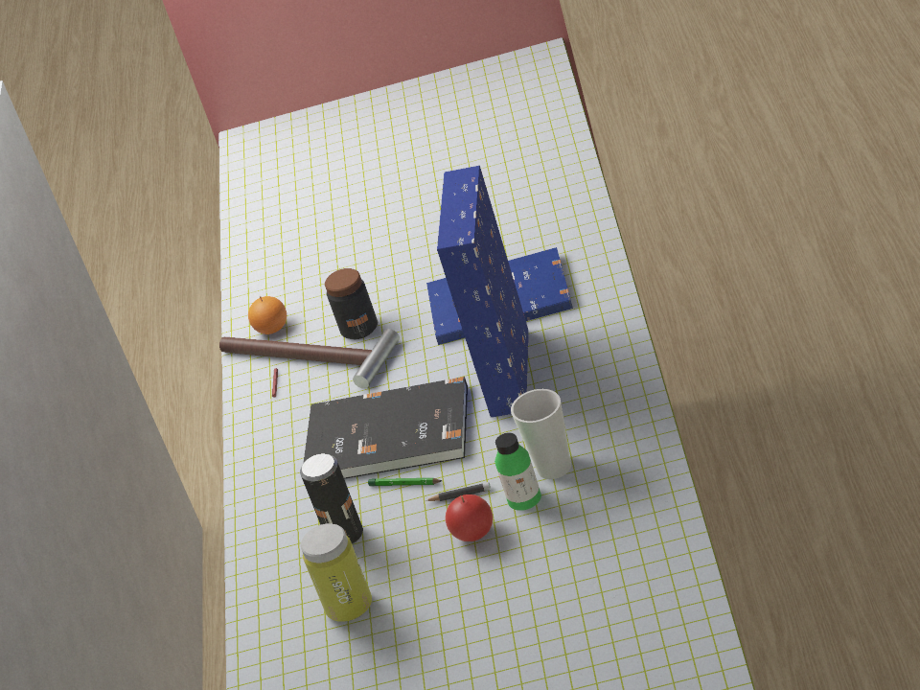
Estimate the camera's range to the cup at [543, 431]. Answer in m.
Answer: 2.83 m
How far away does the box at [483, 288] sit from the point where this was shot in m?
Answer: 2.88 m
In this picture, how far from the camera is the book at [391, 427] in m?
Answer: 3.04 m
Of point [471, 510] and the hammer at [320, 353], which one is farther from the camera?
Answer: the hammer at [320, 353]
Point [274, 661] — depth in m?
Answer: 2.75 m
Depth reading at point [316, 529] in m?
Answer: 2.74 m
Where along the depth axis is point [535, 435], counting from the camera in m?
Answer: 2.83 m
